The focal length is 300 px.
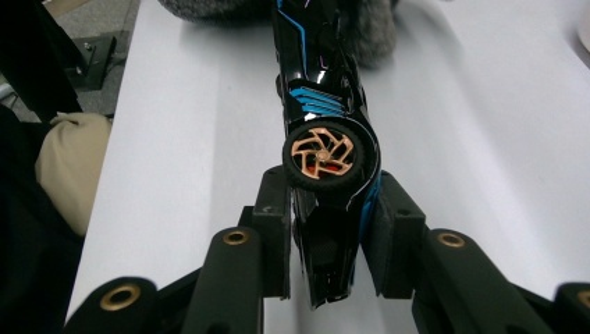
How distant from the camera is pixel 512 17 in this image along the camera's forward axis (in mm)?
217

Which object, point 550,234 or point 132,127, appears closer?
point 550,234

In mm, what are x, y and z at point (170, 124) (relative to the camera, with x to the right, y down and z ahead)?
(-70, -24, 170)

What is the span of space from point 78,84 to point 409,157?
1300mm

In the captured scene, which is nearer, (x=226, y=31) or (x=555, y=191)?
(x=555, y=191)

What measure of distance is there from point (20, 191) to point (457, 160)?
29.9cm

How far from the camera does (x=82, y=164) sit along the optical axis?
0.27 m

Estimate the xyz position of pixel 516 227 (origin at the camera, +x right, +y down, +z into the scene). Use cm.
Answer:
(10.1, 2.8, 13.7)

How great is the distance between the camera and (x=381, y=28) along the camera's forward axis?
168 millimetres

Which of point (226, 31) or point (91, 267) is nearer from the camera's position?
point (91, 267)

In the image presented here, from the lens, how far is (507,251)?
131 millimetres

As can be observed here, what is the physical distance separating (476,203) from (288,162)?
0.382 feet

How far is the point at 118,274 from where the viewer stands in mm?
129

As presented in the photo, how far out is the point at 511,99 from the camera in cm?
17.7

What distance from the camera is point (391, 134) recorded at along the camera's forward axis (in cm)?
16.5

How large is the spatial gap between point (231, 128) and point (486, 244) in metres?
0.14

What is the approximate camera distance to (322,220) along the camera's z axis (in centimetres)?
7.4

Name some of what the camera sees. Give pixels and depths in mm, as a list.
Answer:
- toy car (323, 105): 78 mm
